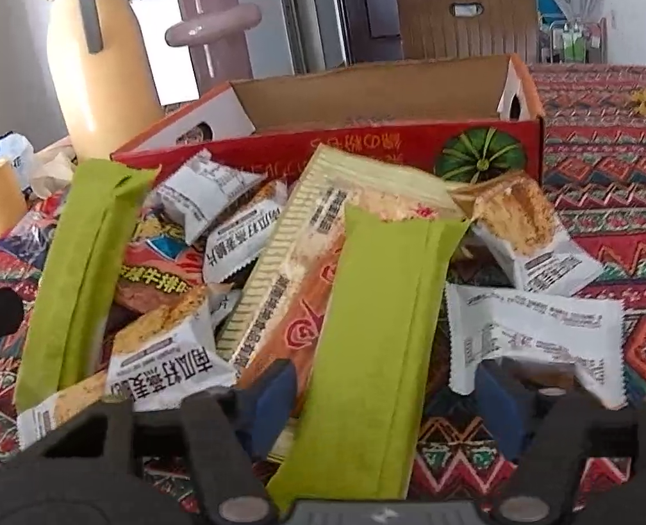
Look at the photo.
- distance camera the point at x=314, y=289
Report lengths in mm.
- 218 mm
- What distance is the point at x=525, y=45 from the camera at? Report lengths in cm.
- 110.9 cm
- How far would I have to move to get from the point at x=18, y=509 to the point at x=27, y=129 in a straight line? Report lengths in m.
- 4.537 m
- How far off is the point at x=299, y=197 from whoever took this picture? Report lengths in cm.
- 25.7 cm
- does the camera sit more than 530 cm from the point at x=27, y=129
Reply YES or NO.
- NO
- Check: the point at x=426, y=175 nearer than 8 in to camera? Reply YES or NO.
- NO
